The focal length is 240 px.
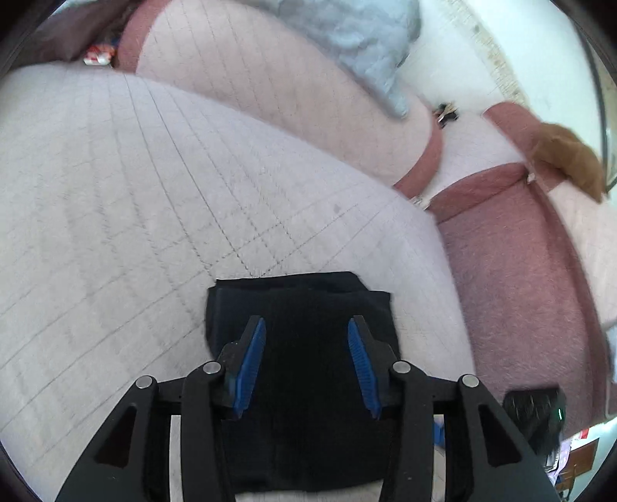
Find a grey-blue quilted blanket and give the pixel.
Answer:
[363, 46]

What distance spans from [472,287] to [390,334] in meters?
0.456

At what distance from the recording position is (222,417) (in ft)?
0.203

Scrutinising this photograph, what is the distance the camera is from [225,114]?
0.310m

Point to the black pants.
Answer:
(309, 371)

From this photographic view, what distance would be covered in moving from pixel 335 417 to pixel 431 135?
1.913ft

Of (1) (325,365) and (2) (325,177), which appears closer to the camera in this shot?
(1) (325,365)

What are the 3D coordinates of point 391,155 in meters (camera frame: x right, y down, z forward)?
(0.181, -0.223, 0.456)

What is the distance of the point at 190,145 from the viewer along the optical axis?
0.771 ft

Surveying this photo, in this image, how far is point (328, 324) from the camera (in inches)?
7.19

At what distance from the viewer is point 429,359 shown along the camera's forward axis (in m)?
0.303

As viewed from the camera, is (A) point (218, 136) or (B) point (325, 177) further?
(B) point (325, 177)

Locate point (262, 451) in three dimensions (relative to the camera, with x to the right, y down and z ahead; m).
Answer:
(-0.031, 0.133, 0.123)

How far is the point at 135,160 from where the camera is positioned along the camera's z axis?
0.598 ft

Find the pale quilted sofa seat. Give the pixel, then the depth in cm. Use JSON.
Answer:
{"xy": [154, 201], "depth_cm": 18.1}

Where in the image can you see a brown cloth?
[567,155]

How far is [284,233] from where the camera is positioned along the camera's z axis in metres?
0.255

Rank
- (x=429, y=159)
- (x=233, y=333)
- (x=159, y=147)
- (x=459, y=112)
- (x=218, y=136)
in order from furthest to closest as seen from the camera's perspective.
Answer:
(x=459, y=112) → (x=429, y=159) → (x=218, y=136) → (x=159, y=147) → (x=233, y=333)

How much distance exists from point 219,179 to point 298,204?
4.01 inches

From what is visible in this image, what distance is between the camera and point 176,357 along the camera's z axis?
141mm

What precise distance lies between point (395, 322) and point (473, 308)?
1.204 feet

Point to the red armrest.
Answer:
[513, 247]
